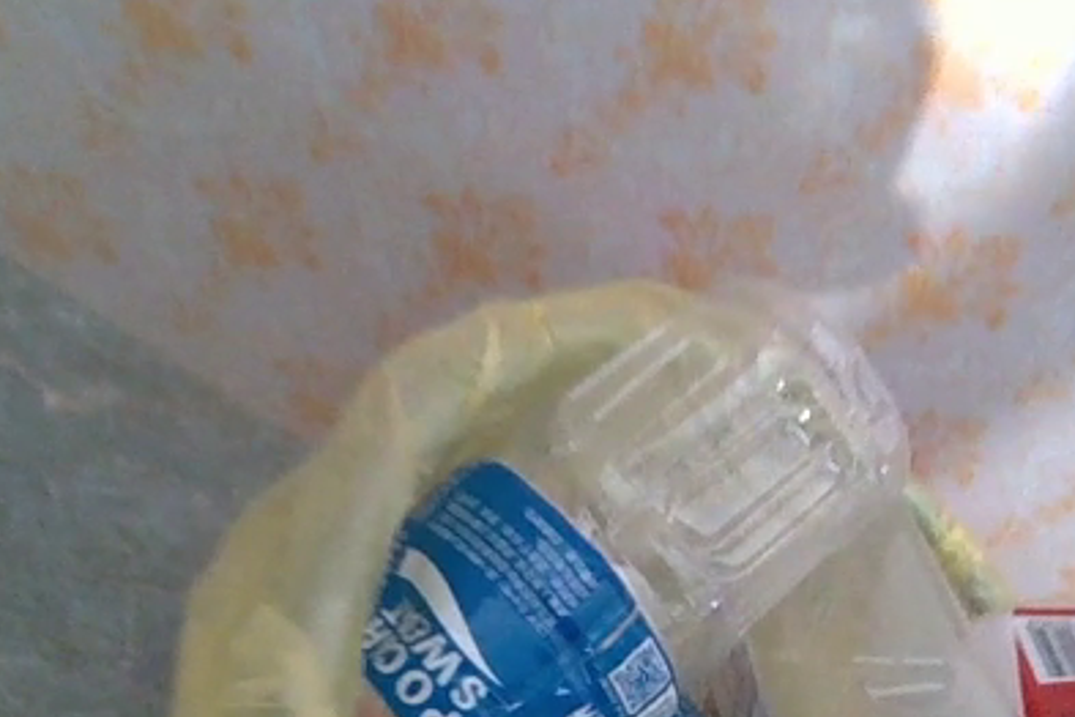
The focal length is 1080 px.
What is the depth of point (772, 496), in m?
0.221
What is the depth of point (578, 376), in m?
0.216
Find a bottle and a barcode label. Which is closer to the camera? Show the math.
Bottle: at (586, 567), depth: about 19.4 cm
Barcode label: at (1068, 647), depth: about 25.8 cm
Depths: 19.4 < 25.8
Closer: bottle
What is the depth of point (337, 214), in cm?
44.1
